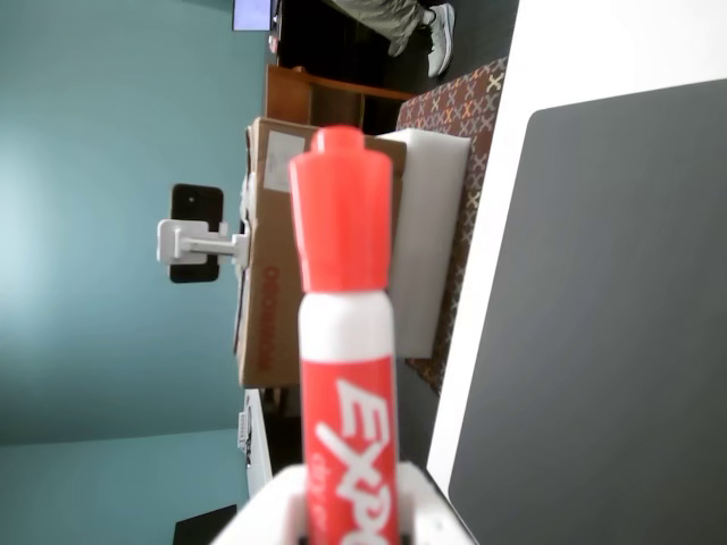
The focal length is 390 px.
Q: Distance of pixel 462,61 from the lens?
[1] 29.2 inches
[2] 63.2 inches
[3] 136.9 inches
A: [2] 63.2 inches
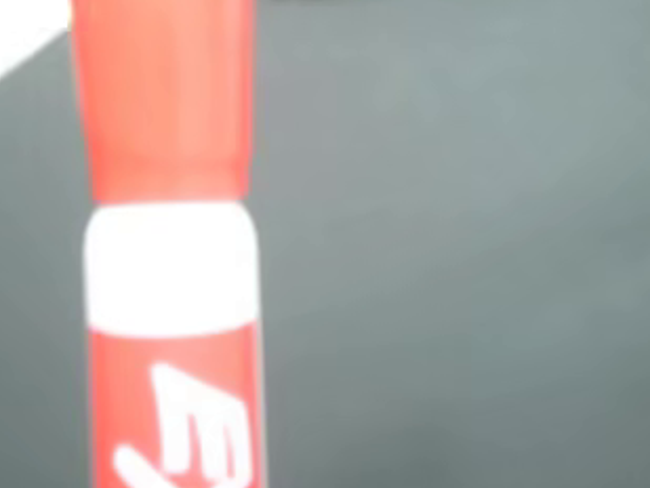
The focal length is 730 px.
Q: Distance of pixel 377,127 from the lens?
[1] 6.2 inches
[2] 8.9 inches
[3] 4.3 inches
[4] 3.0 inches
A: [2] 8.9 inches
